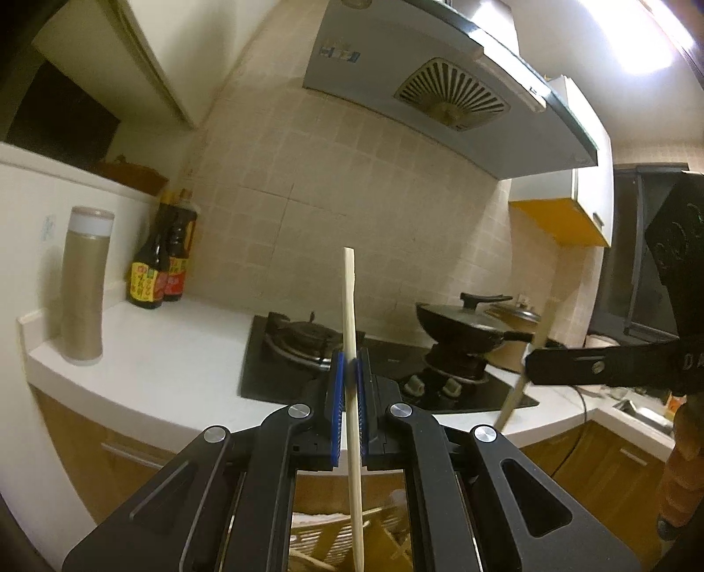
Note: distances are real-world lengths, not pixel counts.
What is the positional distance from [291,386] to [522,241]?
3.839 ft

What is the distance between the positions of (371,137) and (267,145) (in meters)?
0.337

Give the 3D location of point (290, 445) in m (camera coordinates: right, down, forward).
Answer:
(-0.017, 0.045, 0.067)

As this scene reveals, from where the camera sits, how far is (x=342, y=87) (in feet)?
2.215

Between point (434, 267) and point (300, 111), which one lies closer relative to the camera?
point (300, 111)

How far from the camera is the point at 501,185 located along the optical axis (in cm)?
97.4

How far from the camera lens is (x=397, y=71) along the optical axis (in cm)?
55.4

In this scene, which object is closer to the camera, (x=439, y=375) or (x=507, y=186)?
(x=439, y=375)

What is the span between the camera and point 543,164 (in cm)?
69.4

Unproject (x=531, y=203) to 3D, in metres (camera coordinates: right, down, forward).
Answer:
(0.750, -0.363, 0.895)

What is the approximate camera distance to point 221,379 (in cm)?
34.5

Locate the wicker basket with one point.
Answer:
[316, 539]

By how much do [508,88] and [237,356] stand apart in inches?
34.13

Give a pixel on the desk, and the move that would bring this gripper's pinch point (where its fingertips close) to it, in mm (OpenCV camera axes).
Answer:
(175, 351), offset (-284, 64, 237)

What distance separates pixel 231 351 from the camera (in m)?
0.448

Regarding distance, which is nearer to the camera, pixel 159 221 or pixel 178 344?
pixel 178 344

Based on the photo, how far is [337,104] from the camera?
740mm

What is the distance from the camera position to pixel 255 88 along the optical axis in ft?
2.144

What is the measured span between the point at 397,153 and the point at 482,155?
1.093ft
